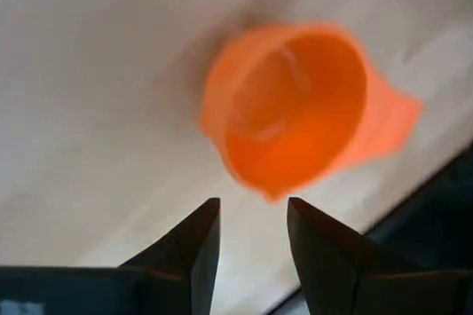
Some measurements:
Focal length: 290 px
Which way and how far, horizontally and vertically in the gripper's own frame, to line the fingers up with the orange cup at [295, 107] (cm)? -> You'd move 2.5 centimetres to the right and 3.0 centimetres up.
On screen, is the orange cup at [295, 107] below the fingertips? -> No.
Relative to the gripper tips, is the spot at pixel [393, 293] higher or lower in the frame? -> In the frame, the spot at pixel [393, 293] appears lower than the gripper tips.
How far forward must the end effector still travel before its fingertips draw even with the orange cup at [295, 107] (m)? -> Something like 0.049 metres.
